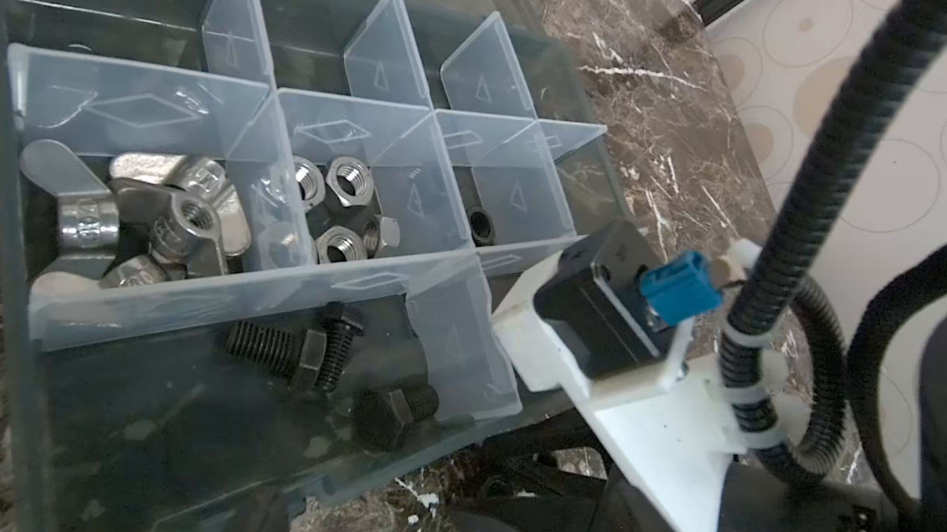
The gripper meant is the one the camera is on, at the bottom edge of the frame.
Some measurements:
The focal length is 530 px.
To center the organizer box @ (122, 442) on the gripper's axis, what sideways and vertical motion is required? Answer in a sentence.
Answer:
Move 0.102 m to the left and 0.048 m down.
